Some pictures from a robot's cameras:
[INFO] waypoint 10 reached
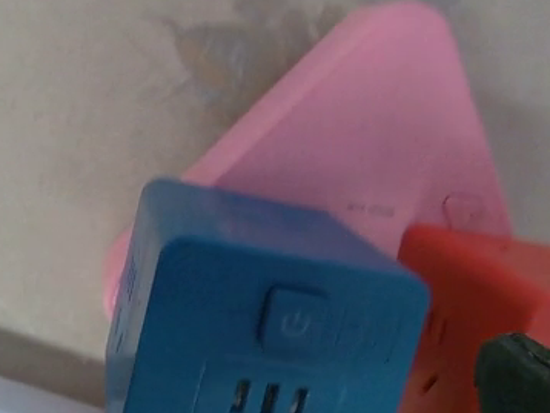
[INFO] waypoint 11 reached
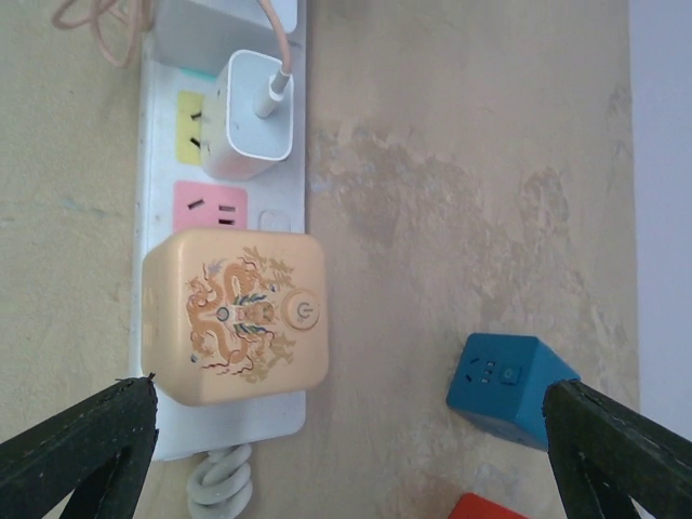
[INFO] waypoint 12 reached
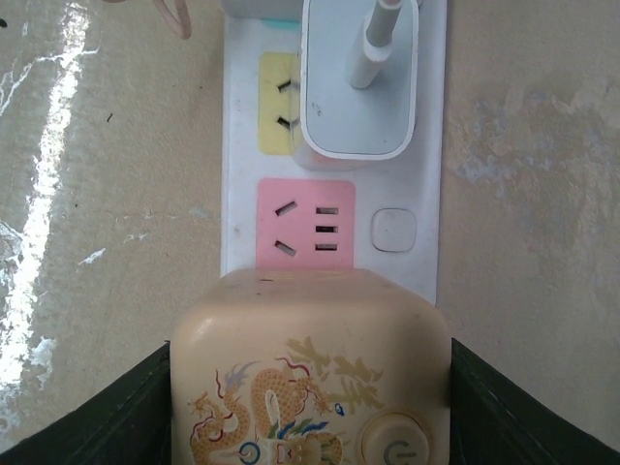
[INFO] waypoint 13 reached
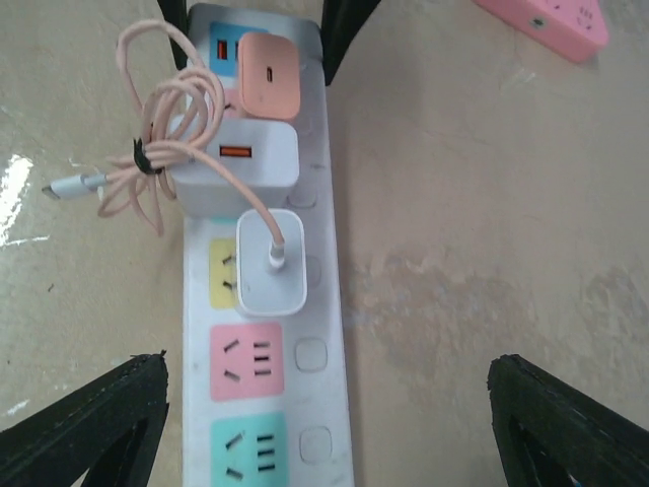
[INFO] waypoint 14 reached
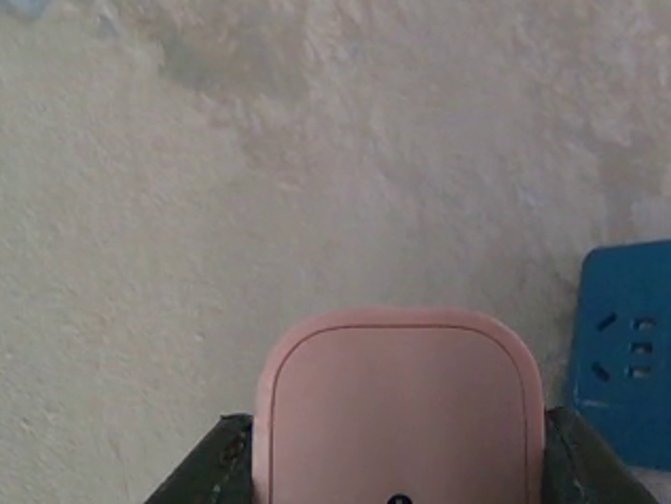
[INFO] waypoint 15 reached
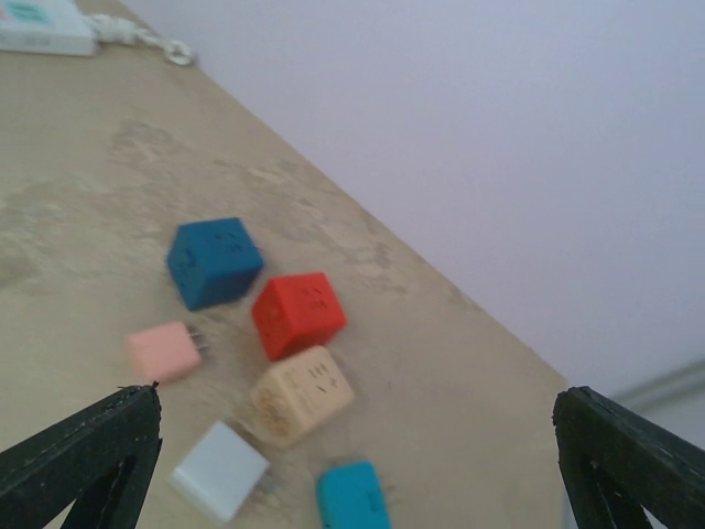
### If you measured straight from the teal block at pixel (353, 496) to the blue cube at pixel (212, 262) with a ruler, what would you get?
They're about 224 millimeters apart.

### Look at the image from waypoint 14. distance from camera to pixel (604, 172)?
It's about 251 millimeters away.

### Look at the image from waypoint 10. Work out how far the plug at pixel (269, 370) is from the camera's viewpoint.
Close to 128 millimeters.

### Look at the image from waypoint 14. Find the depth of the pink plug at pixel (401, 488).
Approximately 78 millimeters.

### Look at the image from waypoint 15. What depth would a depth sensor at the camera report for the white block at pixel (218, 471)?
The depth is 297 millimeters.

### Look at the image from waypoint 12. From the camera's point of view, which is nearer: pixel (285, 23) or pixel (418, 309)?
Pixel (418, 309) is nearer.

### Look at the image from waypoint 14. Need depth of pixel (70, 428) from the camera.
About 181 millimeters from the camera.

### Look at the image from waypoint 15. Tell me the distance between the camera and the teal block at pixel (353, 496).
Approximately 347 millimeters.

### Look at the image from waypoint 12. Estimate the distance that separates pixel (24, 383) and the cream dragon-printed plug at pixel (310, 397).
That's roughly 135 millimeters.

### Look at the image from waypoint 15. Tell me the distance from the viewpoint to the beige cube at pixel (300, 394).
Maybe 331 millimeters.

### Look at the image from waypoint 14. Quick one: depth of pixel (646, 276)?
I'd estimate 217 millimeters.

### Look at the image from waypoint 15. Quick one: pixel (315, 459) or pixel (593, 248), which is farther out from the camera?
Pixel (593, 248) lies farther out.

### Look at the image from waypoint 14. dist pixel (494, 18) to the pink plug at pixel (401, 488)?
Around 188 millimeters, point to point.

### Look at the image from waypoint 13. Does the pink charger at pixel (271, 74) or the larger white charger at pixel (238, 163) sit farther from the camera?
I think the pink charger.

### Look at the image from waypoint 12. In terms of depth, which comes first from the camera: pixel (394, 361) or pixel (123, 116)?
Going with pixel (394, 361).

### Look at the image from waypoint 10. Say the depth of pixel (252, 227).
139 millimeters, roughly.

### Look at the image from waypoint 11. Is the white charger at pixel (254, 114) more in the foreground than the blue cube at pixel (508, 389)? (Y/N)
Y

